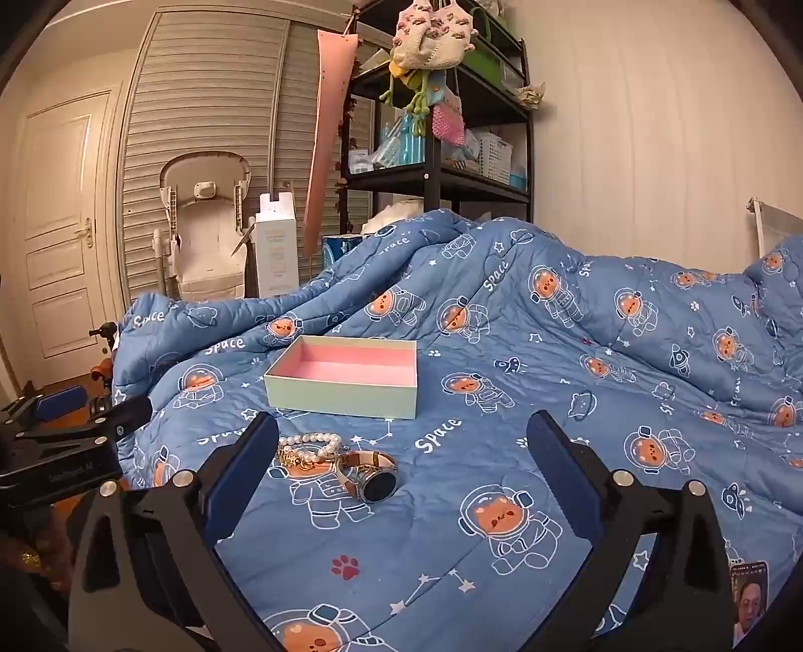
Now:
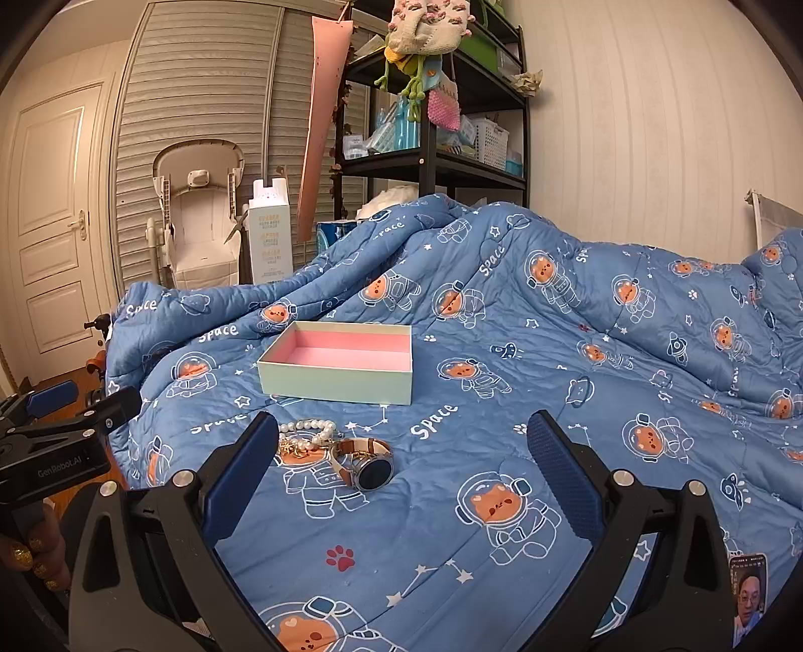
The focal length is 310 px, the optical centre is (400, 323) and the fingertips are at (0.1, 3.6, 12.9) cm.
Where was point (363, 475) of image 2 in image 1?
[368, 487]
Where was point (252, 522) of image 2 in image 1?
[260, 532]
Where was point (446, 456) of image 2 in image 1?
[450, 469]
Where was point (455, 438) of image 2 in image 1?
[459, 451]
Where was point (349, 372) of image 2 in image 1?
[355, 386]
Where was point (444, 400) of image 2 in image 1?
[449, 415]
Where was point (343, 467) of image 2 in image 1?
[348, 479]
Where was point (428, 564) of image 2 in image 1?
[431, 574]
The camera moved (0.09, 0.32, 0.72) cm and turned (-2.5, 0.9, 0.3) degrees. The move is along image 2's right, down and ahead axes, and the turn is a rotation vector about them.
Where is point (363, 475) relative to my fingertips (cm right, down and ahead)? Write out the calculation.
Match in image 1: (368, 487)
Lens distortion: too large to triangulate
Depth by eye ≈ 24.5 cm
Right of the camera ≈ -3.2 cm
Down from the camera ≈ 13.2 cm
From the fingertips = (right, down, depth) − fingertips = (-3.2, 13.2, 24.5) − (0.1, 3.6, 12.9) = (-3.3, 9.6, 11.6) cm
If I closed now, would that point be between the fingertips? no
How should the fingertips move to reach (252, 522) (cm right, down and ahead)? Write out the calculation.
Match in image 1: (260, 532)
Lens distortion: too large to triangulate
Depth by eye ≈ 19.0 cm
Right of the camera ≈ -11.9 cm
Down from the camera ≈ 16.0 cm
From the fingertips = (right, down, depth) − fingertips = (-11.9, 16.0, 19.0) − (0.1, 3.6, 12.9) = (-12.0, 12.4, 6.1) cm
If I closed now, would that point be between the fingertips? no
